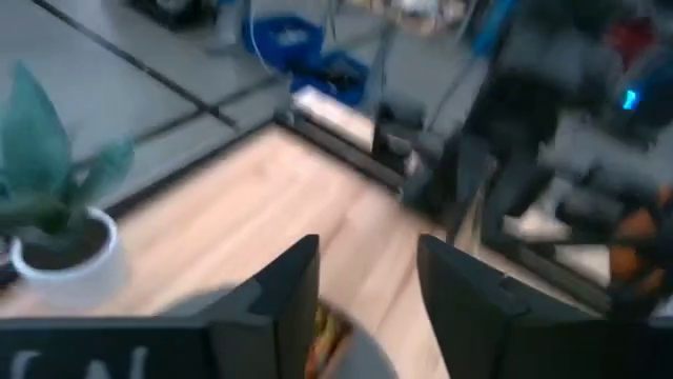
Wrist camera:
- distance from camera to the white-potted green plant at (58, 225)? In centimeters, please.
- That's 31.4 centimeters.
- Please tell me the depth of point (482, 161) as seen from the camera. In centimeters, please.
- The depth is 22.4 centimeters.
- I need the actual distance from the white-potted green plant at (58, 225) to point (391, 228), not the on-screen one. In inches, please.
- About 18.0 inches.
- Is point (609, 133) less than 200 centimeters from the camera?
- no
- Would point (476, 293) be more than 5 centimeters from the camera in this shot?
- yes
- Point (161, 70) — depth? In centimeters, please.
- Depth: 228.3 centimeters.
